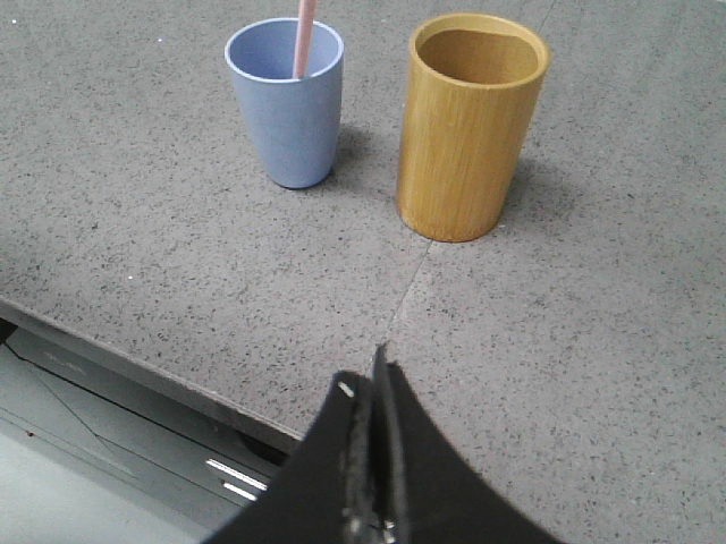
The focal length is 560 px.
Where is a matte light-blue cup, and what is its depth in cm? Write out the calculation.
Position in the image: (290, 116)
Edges: (238, 103), (340, 103)
Apparent span = 340 − 238 = 102 px
True span ≈ 7.0 cm
Depth = focal length × true span / apparent span = 560 × 7.0 / 102 = 38.4 cm
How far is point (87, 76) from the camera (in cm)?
53.6
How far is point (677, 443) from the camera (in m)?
0.315
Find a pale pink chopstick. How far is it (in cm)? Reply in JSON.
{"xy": [306, 25], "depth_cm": 30.2}
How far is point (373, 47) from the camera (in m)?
0.569
